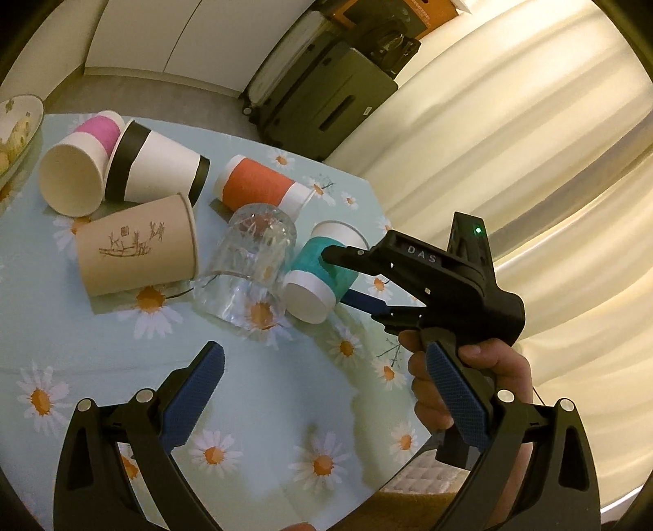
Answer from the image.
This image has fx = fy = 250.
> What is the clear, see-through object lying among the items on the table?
a transparent cup
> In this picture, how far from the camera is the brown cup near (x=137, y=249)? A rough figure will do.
12 centimetres
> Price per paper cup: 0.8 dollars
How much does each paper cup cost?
0.8 dollars
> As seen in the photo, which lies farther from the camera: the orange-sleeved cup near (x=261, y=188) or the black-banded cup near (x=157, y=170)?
The orange-sleeved cup
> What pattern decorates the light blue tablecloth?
white daisies
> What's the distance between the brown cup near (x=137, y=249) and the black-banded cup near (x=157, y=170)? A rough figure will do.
8 centimetres
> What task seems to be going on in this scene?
picking up cups with grippers
